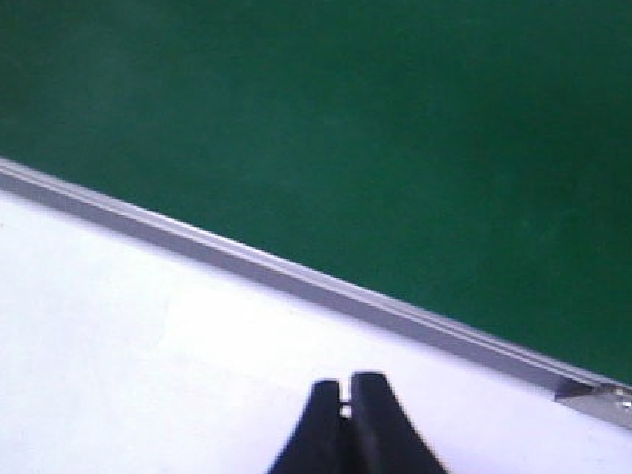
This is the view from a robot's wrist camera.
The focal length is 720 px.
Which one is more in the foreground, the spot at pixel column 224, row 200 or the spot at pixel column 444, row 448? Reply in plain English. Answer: It's the spot at pixel column 224, row 200.
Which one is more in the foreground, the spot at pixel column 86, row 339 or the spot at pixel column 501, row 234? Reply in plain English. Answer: It's the spot at pixel column 501, row 234.
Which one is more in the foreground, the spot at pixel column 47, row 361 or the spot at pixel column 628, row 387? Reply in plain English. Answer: It's the spot at pixel column 628, row 387.
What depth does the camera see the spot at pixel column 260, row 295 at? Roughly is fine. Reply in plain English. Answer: Maybe 306 mm.
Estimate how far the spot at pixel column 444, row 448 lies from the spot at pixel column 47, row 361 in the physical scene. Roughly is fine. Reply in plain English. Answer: Roughly 164 mm in a straight line.
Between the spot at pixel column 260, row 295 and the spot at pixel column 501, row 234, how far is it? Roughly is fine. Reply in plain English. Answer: Roughly 112 mm.
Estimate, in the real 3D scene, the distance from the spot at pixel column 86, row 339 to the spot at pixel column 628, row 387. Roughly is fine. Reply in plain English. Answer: About 207 mm.
